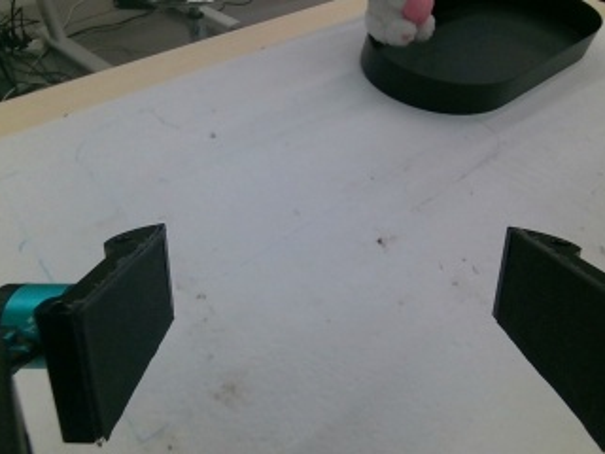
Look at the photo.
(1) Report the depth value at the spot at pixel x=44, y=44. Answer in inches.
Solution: 61.8 in, roughly.
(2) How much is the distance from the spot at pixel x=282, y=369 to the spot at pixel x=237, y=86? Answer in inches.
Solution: 10.3 in
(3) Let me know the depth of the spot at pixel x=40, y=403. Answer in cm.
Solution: Somewhere near 18.6 cm.
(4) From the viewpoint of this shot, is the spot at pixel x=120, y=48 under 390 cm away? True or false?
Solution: true
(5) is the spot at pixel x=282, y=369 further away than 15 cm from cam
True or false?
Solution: true
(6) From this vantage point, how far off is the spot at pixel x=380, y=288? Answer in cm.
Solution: It's about 23.9 cm away.
